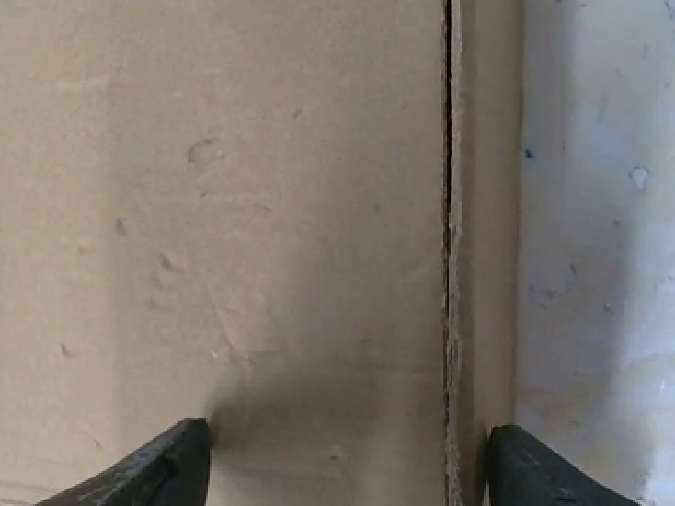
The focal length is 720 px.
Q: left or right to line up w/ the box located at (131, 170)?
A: My answer: left.
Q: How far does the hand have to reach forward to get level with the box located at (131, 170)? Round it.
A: Around 2 inches to go.
